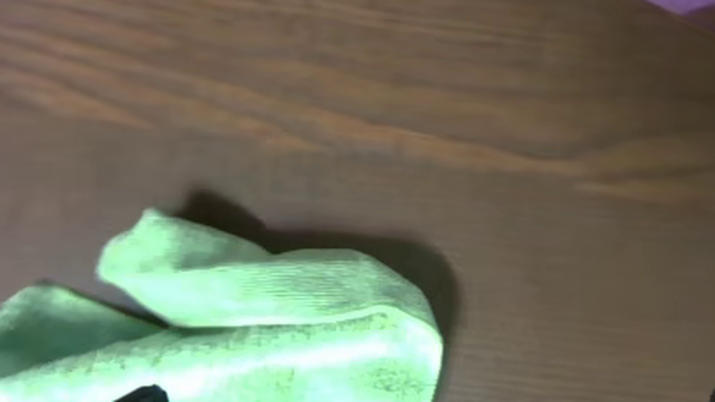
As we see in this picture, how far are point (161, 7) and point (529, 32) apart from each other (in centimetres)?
21.7

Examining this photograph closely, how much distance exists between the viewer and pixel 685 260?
306 mm

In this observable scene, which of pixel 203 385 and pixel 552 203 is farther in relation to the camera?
pixel 552 203

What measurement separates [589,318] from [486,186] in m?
0.095

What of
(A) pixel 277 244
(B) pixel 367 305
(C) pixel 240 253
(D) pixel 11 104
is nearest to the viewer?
(B) pixel 367 305

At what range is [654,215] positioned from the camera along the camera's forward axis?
12.22 inches

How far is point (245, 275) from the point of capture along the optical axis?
0.939 ft

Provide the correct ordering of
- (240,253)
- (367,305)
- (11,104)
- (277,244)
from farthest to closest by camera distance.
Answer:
(11,104)
(277,244)
(240,253)
(367,305)

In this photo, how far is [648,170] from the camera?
31.3cm

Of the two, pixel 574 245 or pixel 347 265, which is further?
pixel 574 245

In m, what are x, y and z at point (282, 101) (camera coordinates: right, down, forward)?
(-0.042, -0.058, 0.342)

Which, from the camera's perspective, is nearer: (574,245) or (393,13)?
(574,245)

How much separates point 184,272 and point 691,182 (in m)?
0.281

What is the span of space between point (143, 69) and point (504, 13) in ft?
0.703

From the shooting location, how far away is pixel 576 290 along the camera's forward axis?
12.25 inches

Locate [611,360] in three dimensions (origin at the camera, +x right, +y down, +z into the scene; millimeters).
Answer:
(144, 90, 305)

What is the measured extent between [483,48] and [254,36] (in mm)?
134

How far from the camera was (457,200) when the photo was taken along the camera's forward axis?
32.5 cm

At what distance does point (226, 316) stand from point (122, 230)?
98 mm

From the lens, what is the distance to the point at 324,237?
331 mm

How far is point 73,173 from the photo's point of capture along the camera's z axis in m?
0.352

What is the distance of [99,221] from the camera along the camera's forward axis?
1.138 ft

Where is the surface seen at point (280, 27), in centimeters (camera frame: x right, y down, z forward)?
(-4.4, -10.2, 34.7)
